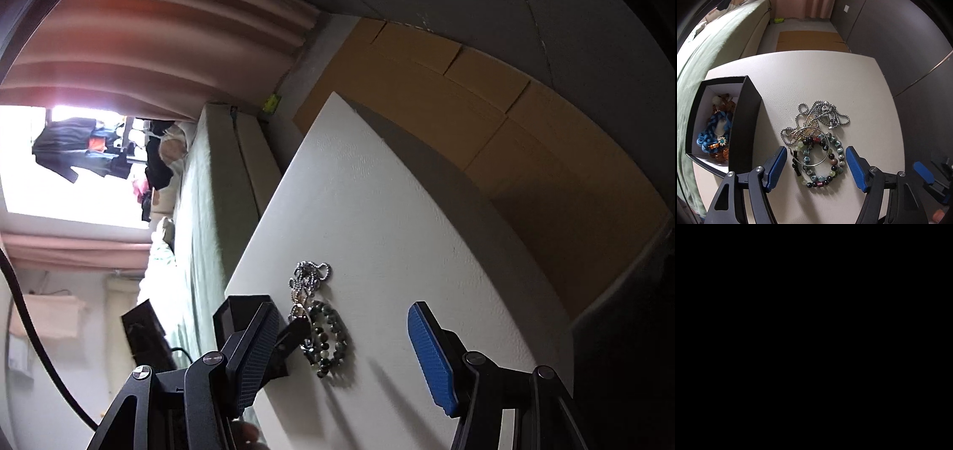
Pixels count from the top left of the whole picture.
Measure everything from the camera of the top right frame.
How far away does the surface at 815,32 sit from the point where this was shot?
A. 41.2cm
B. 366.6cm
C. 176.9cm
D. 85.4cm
D. 85.4cm
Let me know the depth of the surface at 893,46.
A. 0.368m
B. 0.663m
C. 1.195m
A. 0.368m
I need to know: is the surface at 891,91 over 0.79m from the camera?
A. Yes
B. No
B. No
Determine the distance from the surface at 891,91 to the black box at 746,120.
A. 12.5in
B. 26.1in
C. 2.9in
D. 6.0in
B. 26.1in
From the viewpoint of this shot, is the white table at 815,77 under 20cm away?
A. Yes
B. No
A. Yes
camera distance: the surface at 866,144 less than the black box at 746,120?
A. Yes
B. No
B. No
